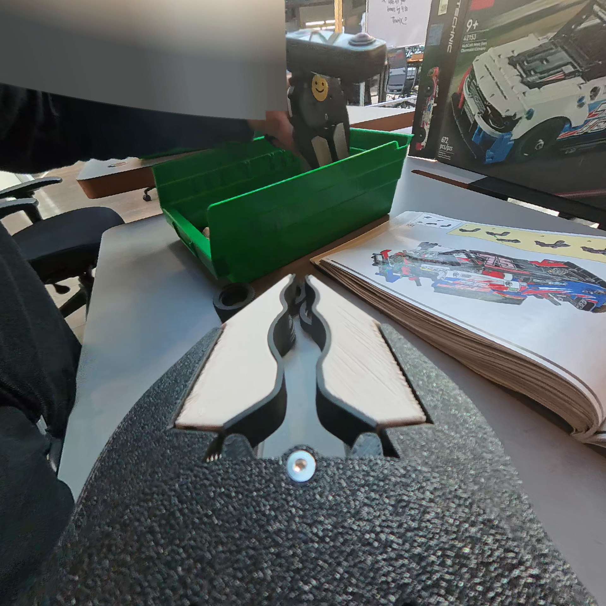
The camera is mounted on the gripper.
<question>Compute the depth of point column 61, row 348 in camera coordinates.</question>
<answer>0.225 m</answer>
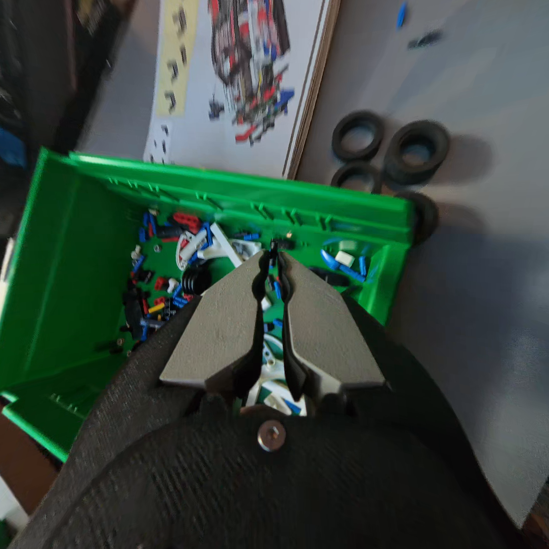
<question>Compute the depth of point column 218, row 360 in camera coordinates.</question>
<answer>0.070 m</answer>
